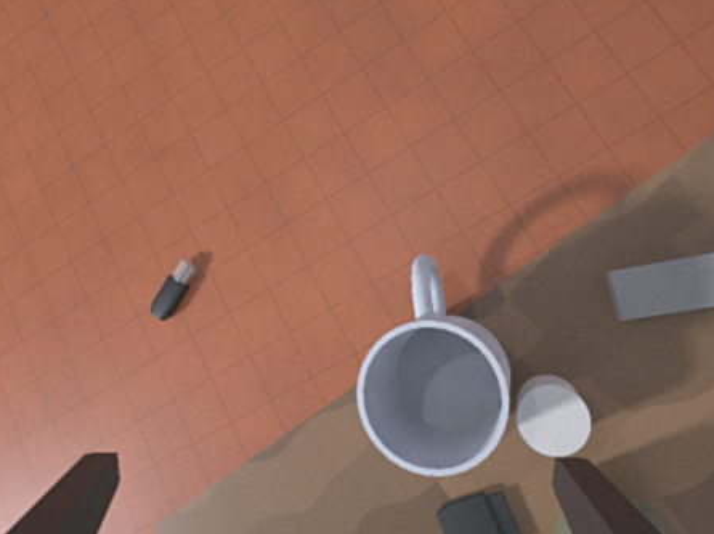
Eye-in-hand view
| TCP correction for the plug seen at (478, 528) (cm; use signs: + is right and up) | [+8.5, -18.9] |
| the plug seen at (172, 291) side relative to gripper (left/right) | left |
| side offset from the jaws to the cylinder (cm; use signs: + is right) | +11.6 |
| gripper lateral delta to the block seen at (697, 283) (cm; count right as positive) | +20.0 |
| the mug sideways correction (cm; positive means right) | +6.3 |
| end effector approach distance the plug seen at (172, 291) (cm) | 30.8 |
